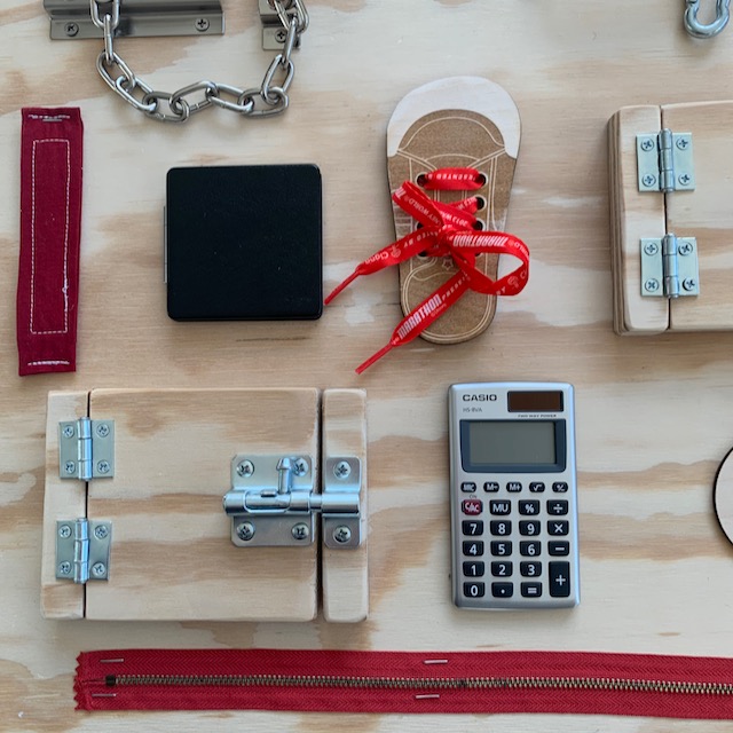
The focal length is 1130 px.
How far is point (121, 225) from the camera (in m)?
0.54
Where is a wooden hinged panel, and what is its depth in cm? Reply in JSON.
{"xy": [188, 509], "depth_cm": 50.9}
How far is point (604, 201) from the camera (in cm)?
52.6
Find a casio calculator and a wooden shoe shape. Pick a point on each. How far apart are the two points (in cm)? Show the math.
Casio calculator: pixel (513, 496), depth ≈ 50.7 cm
Wooden shoe shape: pixel (444, 146), depth ≈ 52.0 cm
Gap across the image ≈ 16.2 cm
Depth gap = 52.0 - 50.7 = 1.3 cm
Straight-line distance = √(gap across the image² + depth gap²) = √(16.2² + 1.3²) = 16.3 cm
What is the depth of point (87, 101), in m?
0.54
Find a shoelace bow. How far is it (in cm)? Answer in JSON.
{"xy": [442, 242], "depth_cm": 50.9}
